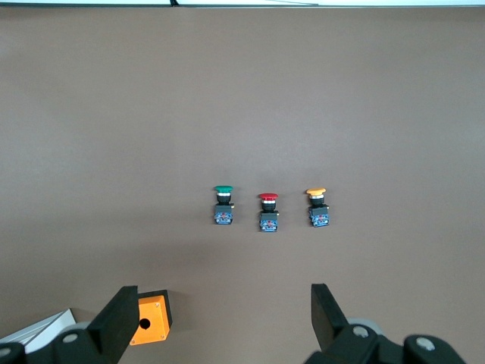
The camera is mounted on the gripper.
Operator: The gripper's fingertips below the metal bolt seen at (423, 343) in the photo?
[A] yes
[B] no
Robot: B
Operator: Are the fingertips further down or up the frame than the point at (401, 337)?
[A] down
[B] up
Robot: B
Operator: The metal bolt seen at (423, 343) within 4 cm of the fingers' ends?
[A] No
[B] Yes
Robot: A
